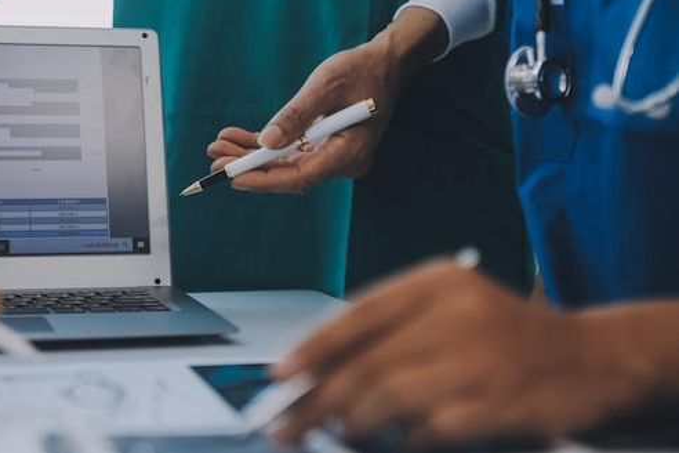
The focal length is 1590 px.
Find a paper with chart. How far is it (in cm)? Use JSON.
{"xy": [82, 397], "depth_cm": 84.6}
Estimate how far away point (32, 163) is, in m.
1.15
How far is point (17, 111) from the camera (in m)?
1.15
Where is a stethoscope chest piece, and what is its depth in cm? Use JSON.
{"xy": [534, 82], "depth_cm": 105.8}
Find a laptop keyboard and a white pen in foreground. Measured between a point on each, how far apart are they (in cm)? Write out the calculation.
Laptop keyboard: pixel (79, 301), depth ≈ 107.6 cm
White pen in foreground: pixel (302, 141), depth ≈ 114.7 cm
Offset across the image ≈ 18.8 cm
Depth offset = 114.7 - 107.6 = 7.1 cm
Total distance = sqrt(offset across the image^2 + depth offset^2) = sqrt(18.8^2 + 7.1^2) = 20.1 cm
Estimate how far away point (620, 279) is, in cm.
105.4
